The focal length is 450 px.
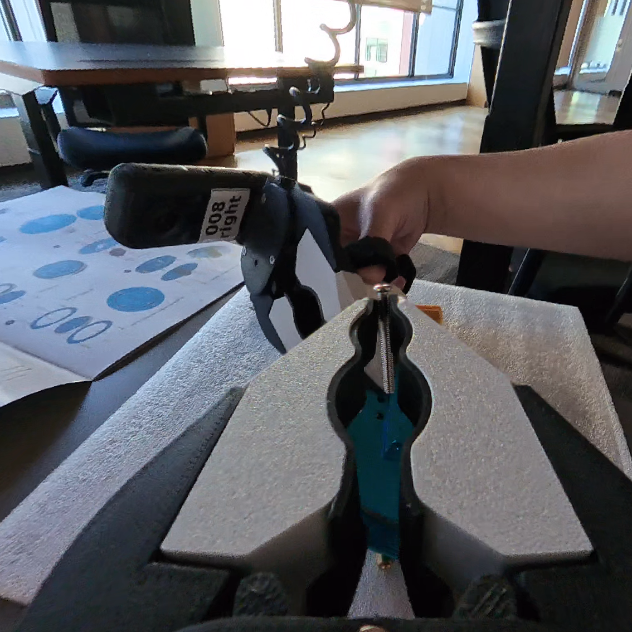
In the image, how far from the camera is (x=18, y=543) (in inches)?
7.98

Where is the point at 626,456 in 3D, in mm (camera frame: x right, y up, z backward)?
(170, -77, -217)

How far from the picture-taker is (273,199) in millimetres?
289

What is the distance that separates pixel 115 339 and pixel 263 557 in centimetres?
29.3

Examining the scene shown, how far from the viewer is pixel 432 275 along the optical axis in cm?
193.9

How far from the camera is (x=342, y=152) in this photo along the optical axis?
3894mm

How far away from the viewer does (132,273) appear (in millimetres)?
414

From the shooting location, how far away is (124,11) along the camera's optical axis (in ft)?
6.864

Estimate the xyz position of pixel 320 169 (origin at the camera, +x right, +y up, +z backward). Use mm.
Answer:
(77, 1072, -3428)

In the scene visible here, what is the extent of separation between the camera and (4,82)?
139.4 cm

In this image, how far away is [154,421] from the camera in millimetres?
260

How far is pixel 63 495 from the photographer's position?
222 millimetres

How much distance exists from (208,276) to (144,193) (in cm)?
15.4

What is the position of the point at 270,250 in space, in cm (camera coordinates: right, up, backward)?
(-2.4, 3.9, -28.7)
